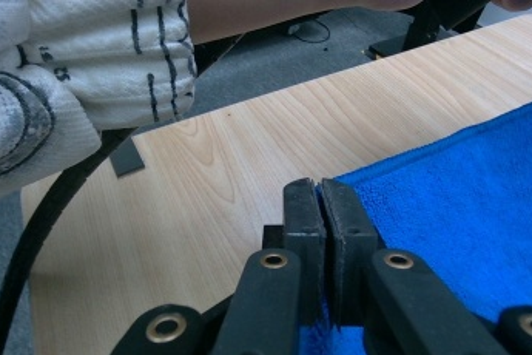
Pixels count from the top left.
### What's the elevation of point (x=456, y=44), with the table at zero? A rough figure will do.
0 inches

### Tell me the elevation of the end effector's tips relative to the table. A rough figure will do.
4 inches

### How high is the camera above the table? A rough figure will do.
7 inches

